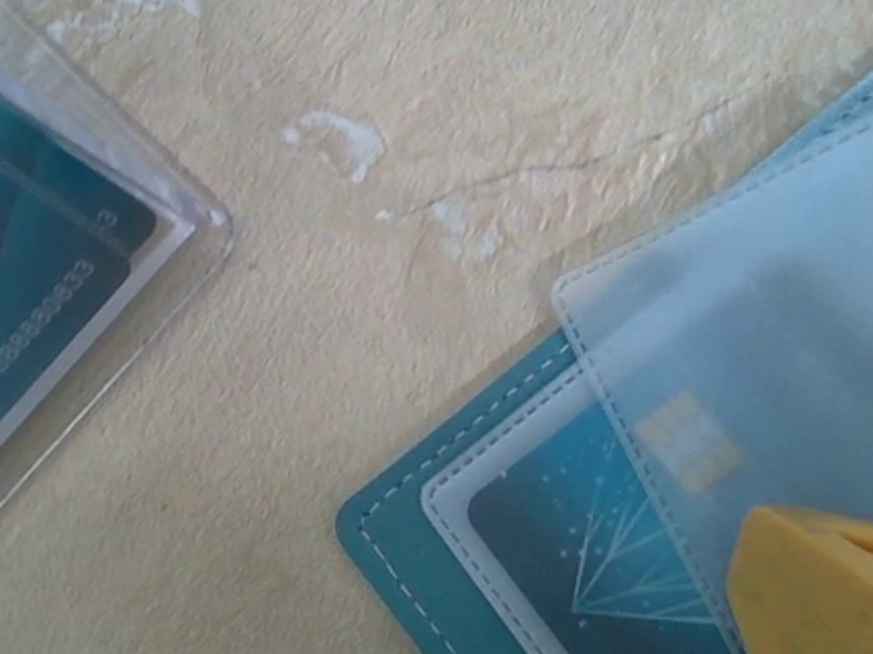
(1) A vertical line starts at the photo's centre and slides sideways. To cross the dark teal credit card near (598, 542) before reaching a side edge, which way should it slide, left or right?
Solution: Right.
(2) Reading this image like a line of English text, which would you reach first, the dark teal credit card near (598, 542) or the translucent sleeve near (822, 287)?
Solution: The dark teal credit card.
